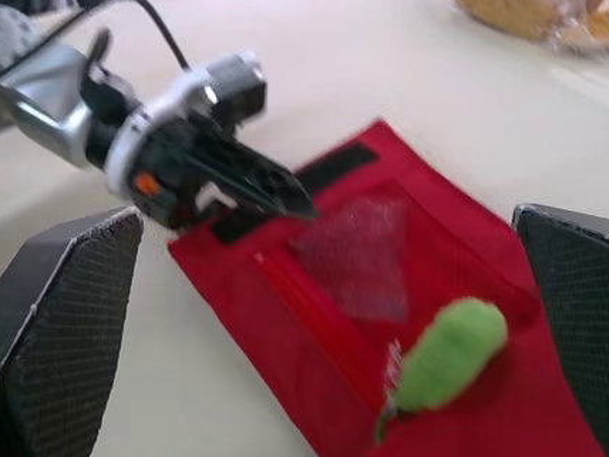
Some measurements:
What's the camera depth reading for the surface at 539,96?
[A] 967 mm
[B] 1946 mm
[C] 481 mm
C
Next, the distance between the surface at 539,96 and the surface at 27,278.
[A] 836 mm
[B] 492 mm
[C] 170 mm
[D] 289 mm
B
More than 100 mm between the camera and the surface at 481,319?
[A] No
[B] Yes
B
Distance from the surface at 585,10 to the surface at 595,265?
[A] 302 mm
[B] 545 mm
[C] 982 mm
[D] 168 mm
B
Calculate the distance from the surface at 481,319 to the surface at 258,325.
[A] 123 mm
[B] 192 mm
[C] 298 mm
A
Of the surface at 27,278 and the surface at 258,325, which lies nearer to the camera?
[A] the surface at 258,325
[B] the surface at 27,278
B
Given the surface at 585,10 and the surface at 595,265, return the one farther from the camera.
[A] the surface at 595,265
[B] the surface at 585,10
B
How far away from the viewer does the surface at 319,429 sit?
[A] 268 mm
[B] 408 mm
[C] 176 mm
A
